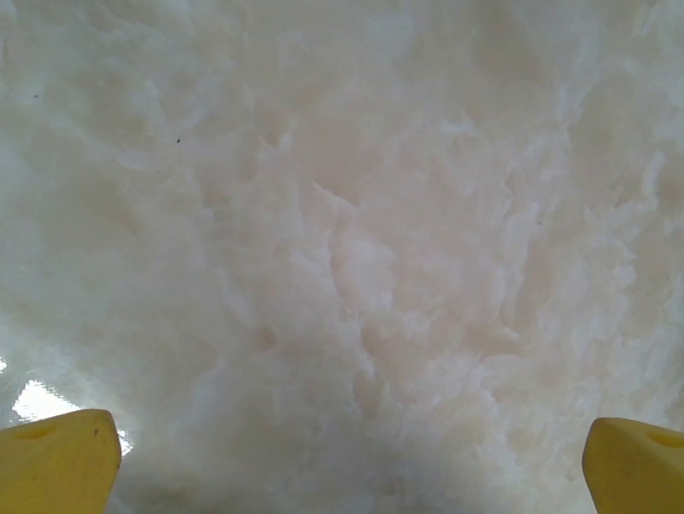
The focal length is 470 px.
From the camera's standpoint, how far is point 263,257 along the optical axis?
19.2cm

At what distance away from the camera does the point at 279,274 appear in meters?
0.197

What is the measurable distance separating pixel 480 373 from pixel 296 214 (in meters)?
0.140

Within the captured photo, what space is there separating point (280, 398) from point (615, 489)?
0.153m

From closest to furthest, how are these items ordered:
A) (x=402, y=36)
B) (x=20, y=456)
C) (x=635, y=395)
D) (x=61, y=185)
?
(x=20, y=456), (x=61, y=185), (x=402, y=36), (x=635, y=395)

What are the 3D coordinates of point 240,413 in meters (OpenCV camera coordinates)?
(-0.045, 0.069, 0.207)

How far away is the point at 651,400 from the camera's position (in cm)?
32.4

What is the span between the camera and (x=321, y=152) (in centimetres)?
18.9

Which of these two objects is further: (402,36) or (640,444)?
(402,36)

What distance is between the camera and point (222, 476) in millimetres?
213

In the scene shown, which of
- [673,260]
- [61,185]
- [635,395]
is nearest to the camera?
[61,185]

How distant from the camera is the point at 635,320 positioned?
11.51 inches

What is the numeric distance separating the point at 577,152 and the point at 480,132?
2.43 inches

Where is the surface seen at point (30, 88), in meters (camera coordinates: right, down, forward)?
(-0.098, -0.053, 0.149)

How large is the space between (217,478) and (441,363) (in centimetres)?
12.2

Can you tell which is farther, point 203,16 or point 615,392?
point 615,392

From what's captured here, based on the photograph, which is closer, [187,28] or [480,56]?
[187,28]

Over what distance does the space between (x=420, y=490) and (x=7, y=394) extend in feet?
0.685

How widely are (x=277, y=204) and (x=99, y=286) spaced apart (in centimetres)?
7.2

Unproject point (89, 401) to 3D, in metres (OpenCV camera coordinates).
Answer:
(-0.098, 0.056, 0.182)

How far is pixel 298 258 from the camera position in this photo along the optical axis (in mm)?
198

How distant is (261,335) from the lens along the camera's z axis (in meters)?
0.201

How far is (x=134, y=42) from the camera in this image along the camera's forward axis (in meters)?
0.155
